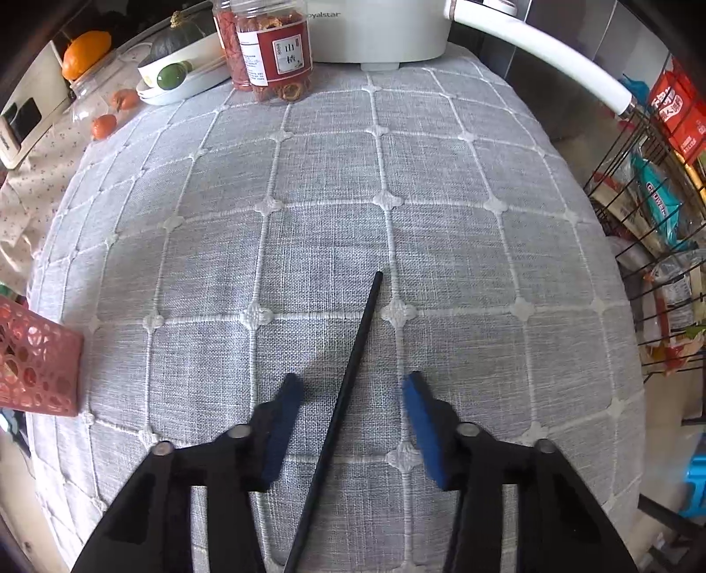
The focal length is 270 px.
Pixel x=326, y=431 is it farther from camera than pixel x=431, y=141? Return JSON.
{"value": false}
Is pixel x=250, y=340 in front of pixel x=143, y=167, as seen from the camera? Return JSON.
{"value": true}
I'm wondering how far pixel x=418, y=485 is from pixel x=250, y=340. Answer in millimetres. No need to be exact. Return JSON.
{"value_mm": 107}
